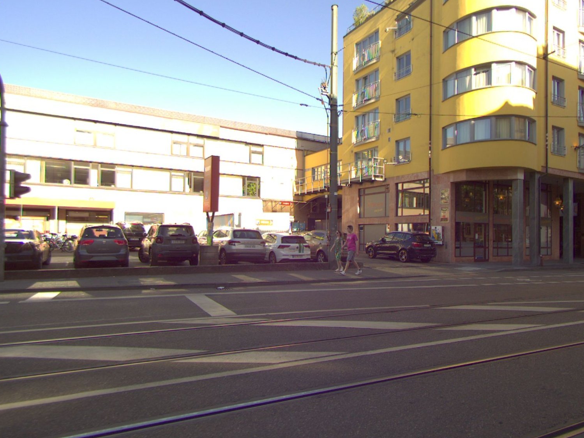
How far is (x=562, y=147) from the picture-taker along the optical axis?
22672mm

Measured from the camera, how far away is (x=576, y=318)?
710cm

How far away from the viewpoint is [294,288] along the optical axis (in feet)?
37.1

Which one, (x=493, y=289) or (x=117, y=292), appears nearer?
(x=117, y=292)

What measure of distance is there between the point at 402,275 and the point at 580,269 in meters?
10.2

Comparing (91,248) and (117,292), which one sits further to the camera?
(91,248)

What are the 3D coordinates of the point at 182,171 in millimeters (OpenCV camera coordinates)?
(-9293, -3868, 32571)

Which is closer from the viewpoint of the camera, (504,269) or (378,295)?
(378,295)

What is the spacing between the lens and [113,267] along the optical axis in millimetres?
12512

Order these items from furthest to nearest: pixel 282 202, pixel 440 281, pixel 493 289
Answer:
pixel 282 202 → pixel 440 281 → pixel 493 289

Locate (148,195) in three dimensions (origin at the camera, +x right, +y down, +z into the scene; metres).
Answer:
(-11.68, -1.85, 30.96)

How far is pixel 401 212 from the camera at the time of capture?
2640 cm

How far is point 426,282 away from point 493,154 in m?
10.6

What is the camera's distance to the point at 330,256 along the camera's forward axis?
16.7 m

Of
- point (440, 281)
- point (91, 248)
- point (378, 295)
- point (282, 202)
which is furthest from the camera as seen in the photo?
point (282, 202)

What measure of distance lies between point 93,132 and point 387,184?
876 inches

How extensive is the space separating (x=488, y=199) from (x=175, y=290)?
20.5 m

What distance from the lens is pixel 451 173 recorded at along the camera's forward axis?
21978mm

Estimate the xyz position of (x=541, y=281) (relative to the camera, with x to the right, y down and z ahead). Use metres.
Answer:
(8.63, 2.10, 13.37)

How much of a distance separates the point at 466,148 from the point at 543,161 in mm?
4784

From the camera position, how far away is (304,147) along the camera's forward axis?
38475mm

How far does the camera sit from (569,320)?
22.8ft

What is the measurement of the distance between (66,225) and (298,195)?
20181 millimetres
